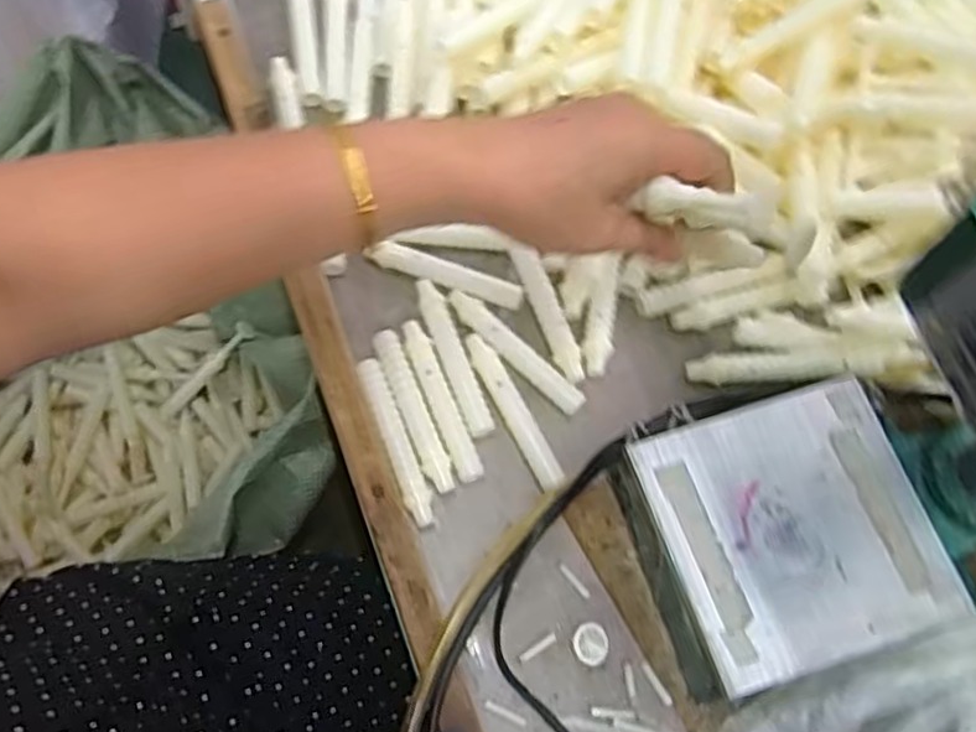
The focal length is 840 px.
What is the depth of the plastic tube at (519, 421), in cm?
44.7
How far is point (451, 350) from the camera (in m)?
0.452
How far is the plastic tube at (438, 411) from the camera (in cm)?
45.0
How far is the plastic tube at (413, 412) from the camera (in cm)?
44.9
